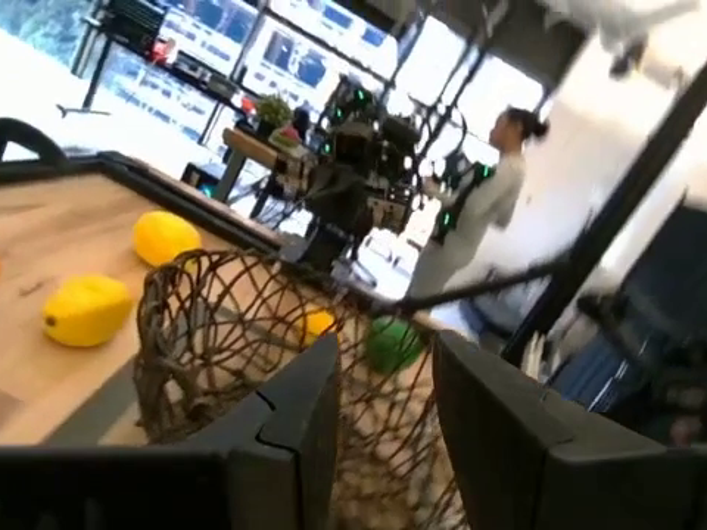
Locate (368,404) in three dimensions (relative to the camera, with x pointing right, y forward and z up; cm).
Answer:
(1.6, 50.7, -14.8)

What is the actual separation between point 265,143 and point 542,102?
2.968 metres

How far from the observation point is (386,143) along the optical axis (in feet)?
2.040

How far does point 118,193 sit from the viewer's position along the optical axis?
0.695 metres

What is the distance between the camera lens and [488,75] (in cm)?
416.7

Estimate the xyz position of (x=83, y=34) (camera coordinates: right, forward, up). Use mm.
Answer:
(-2462, 4264, 2098)

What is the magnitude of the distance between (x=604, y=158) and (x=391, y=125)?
4.291m

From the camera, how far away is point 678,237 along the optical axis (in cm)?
303.3

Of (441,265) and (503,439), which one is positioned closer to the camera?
(503,439)

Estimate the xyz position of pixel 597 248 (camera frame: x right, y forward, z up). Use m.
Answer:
(0.387, 0.764, 0.027)

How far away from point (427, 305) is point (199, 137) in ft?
13.634

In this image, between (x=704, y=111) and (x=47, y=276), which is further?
(x=704, y=111)

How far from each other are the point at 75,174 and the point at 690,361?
94.3 cm

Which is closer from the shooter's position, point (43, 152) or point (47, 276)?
point (47, 276)

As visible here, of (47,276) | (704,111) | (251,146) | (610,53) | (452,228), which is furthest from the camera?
(610,53)

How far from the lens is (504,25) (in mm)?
4079

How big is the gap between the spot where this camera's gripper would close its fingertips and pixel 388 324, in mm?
501

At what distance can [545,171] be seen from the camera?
4.308m

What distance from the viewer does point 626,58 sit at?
4039mm

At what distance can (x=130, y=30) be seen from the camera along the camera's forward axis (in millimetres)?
4207

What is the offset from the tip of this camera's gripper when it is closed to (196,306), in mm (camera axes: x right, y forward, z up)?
(-135, 273, -14)

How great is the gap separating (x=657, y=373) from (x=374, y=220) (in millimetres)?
553

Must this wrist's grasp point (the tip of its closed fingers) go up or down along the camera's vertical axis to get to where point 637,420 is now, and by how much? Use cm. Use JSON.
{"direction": "down", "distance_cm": 24.8}

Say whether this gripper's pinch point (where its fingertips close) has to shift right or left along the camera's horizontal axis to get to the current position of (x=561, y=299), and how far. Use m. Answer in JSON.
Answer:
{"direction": "right", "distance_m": 0.333}

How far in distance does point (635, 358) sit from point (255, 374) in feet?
2.225

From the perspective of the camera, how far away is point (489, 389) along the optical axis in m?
0.075

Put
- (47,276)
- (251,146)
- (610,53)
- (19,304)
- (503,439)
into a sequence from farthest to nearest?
(610,53), (251,146), (47,276), (19,304), (503,439)
